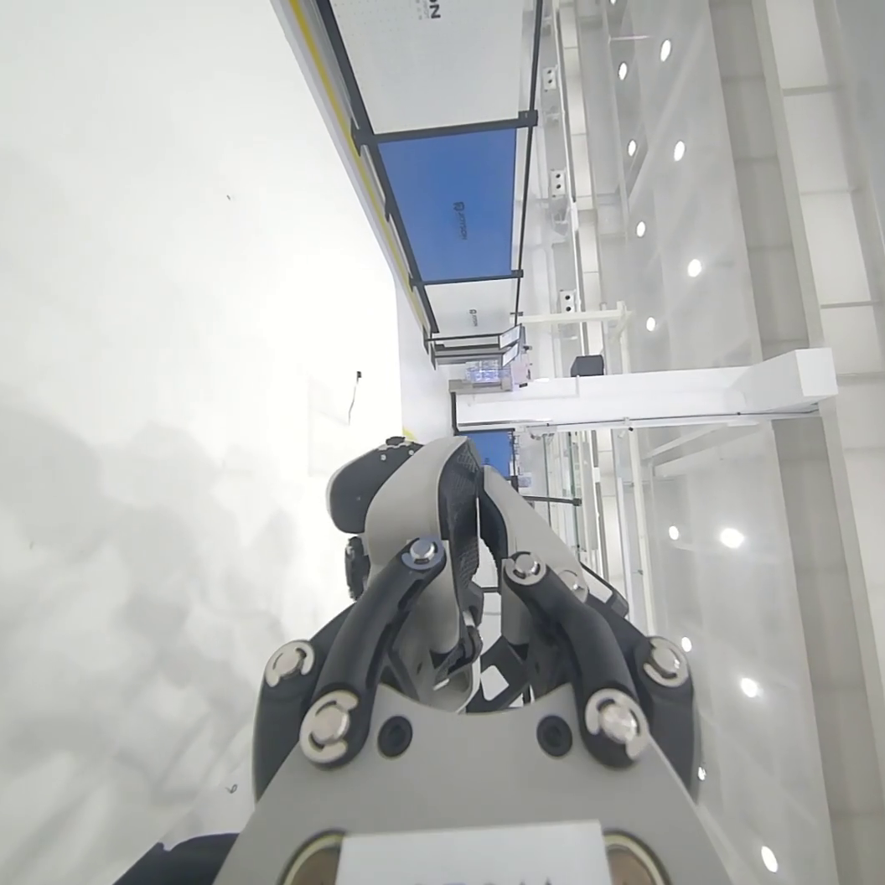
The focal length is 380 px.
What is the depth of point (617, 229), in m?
4.62
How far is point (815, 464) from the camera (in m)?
2.79
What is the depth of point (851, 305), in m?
2.48
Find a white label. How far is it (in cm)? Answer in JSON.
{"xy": [546, 852], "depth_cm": 4.6}
